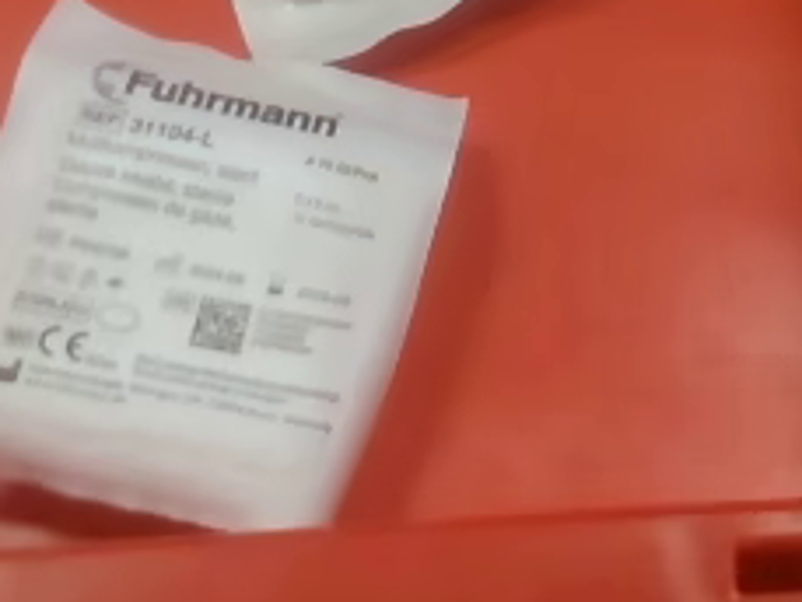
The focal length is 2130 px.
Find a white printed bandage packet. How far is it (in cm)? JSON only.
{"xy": [180, 288], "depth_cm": 34.8}
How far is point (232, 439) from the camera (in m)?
0.339
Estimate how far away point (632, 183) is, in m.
0.394
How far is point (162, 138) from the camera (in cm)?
35.6
